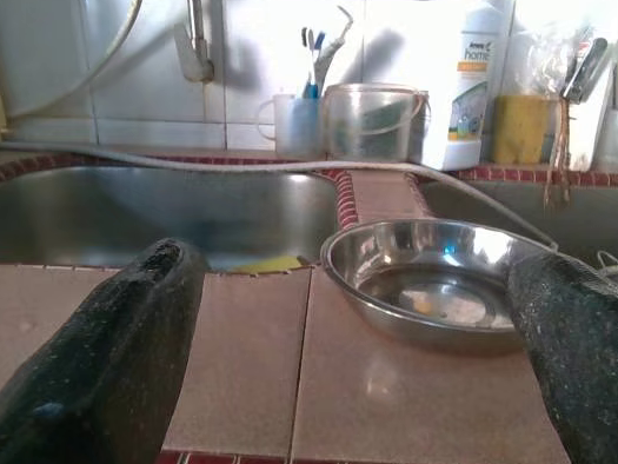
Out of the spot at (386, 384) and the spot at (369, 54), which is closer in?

the spot at (386, 384)

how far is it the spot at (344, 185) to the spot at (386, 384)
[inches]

about 13.6 inches

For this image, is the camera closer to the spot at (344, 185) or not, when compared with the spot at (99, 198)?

yes

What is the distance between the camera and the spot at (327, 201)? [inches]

about 22.7 inches

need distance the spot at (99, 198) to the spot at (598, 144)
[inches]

about 25.8 inches

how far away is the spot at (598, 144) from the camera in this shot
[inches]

about 24.1 inches

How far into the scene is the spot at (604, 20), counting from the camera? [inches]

about 21.0 inches

